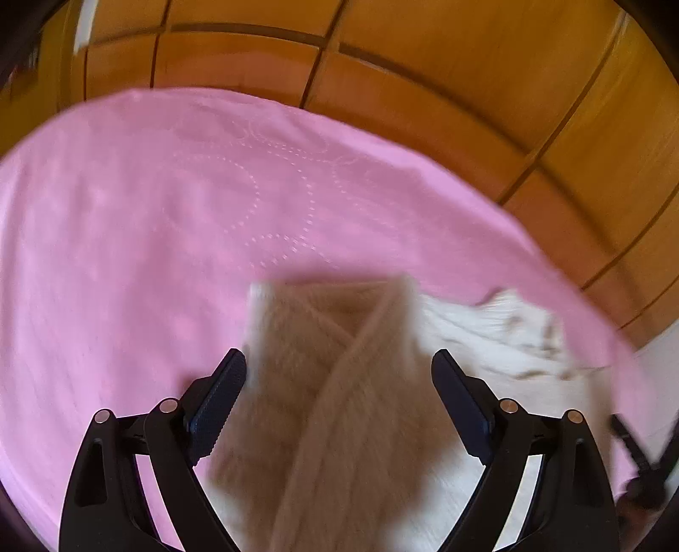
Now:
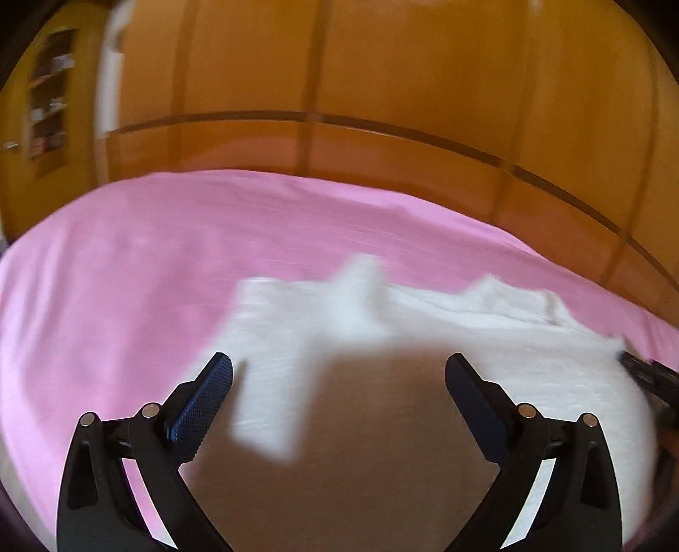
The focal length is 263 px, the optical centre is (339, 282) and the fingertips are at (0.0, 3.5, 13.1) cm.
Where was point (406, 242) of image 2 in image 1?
[426, 227]
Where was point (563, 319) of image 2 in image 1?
[559, 350]
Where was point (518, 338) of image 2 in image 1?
[521, 367]
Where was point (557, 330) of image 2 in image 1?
[552, 363]
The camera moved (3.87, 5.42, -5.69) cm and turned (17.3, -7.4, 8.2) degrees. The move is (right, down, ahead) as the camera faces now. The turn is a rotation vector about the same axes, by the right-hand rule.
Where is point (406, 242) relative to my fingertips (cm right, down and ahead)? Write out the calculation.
Same point in image 1: (426, 227)
Lens distortion: small
With the camera's turn undone = (426, 227) rotated by (-17.3, 7.4, -8.2) degrees = (460, 292)
Parallax in x = 460 - 406 = 54 px
Pixels from centre = 460 - 339 = 121 px
Depth = (focal length * move right - pixels from centre * move ahead) / parallax = (263 * 3.87 - 121 * (-5.69)) / 54 = (1017.81 - (-688.49)) / 54 = 1706.3 / 54 = 31.6 cm
Right of the camera: about 8.3 cm
Down from the camera: about -5.0 cm
Offset = (right, down, depth) - fingertips = (8.3, -5.0, 31.6) - (0.0, 3.5, 13.1) = (8.3, -8.5, 18.5) cm
Between the fingers? no
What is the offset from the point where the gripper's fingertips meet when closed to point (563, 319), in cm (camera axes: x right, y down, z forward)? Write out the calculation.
Same point in image 1: (559, 350)
Lens distortion: too large to triangulate
Depth: about 20.5 cm
Right of the camera: about 24.2 cm
Down from the camera: about 4.1 cm
Offset = (right, down, depth) - fingertips = (24.2, 4.1, 20.5) - (0.0, 3.5, 13.1) = (24.2, 0.6, 7.4) cm
Between the fingers? no
